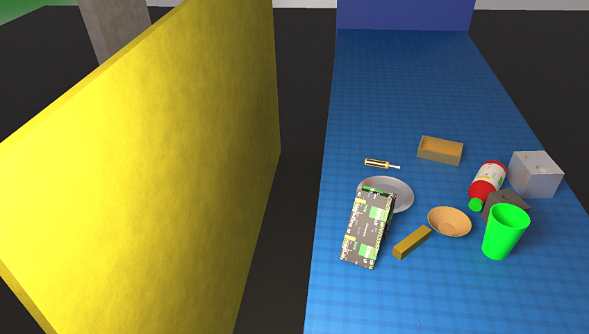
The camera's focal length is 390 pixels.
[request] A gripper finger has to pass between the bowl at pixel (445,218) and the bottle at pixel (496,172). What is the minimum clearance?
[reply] 33 mm
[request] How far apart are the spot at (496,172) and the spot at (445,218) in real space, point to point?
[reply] 191 mm
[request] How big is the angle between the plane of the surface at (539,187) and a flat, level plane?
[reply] 90°
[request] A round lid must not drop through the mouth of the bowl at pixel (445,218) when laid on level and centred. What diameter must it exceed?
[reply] 92 mm
